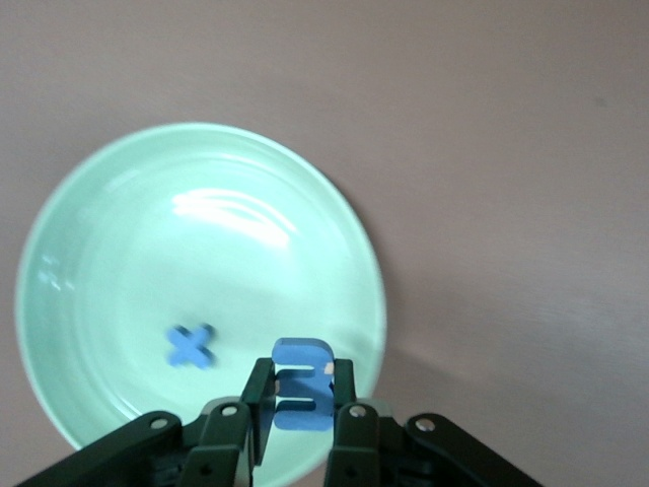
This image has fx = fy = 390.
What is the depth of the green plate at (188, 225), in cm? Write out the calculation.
True span ≈ 19.5 cm
Edge pixels: (16, 305), (370, 242)
Apparent span = √((370 - 16)² + (305 - 242)²) = 360 px
Distance = focal length · true span / apparent span = 390 · 19.5 / 360 = 21.1 cm
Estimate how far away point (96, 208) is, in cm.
22.2
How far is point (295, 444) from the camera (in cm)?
20.9
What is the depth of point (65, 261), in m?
0.223
